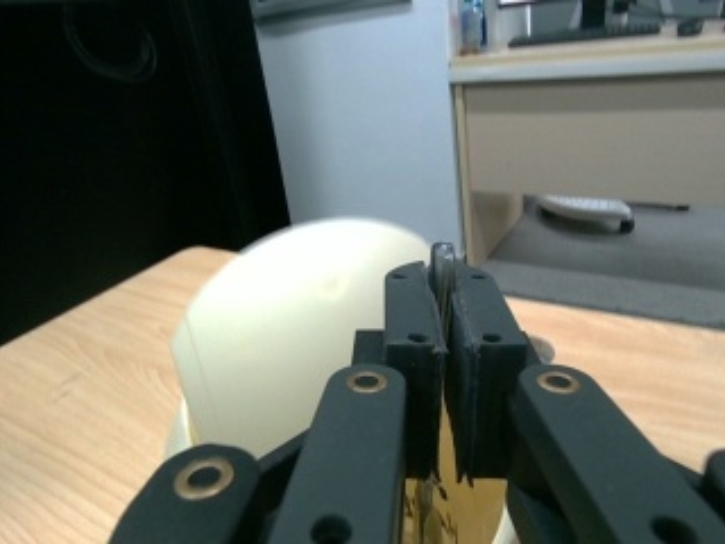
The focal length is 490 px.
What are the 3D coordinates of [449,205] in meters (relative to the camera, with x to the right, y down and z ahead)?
(0.301, -0.229, 1.672)

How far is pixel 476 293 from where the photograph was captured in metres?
0.093

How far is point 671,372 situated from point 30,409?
1.877 feet

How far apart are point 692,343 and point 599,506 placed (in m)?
0.440

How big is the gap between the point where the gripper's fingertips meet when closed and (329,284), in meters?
0.036

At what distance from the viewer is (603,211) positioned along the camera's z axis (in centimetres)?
180.2

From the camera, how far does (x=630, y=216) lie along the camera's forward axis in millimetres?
1789

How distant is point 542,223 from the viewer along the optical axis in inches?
78.27

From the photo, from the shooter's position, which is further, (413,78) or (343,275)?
(413,78)

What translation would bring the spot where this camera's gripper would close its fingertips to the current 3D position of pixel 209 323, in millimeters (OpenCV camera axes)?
(-58, 8, 29)

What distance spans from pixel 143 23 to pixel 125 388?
148.7cm

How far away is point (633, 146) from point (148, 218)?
150.9 centimetres

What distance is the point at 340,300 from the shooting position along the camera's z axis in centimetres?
13.3

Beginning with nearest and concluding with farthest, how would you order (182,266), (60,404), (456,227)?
1. (60,404)
2. (182,266)
3. (456,227)

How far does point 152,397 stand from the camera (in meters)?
0.464

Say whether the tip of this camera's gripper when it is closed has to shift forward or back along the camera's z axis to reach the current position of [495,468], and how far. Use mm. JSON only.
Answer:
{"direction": "back", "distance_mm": 31}

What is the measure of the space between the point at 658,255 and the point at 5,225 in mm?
1990

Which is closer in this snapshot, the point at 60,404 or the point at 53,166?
the point at 60,404

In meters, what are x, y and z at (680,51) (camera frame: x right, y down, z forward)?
(0.744, -0.516, 1.096)

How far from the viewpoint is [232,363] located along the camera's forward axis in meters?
0.137

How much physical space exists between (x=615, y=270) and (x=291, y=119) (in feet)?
4.204

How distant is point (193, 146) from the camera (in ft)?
5.832

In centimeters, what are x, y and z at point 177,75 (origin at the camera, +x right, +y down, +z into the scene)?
(-61.7, -65.9, 168.9)

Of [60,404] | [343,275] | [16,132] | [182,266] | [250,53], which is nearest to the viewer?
[343,275]

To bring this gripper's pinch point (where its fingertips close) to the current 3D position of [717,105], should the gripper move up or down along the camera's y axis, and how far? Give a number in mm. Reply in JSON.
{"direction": "up", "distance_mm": 401}

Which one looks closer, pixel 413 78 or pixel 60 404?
pixel 60 404

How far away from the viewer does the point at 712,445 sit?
1.030 feet
